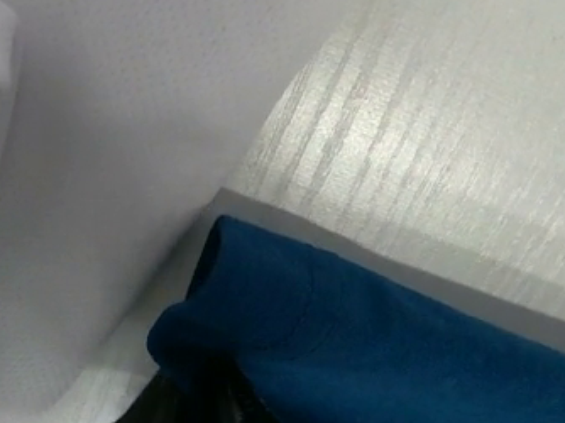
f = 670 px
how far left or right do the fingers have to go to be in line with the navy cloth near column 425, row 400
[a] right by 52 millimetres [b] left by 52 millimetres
a
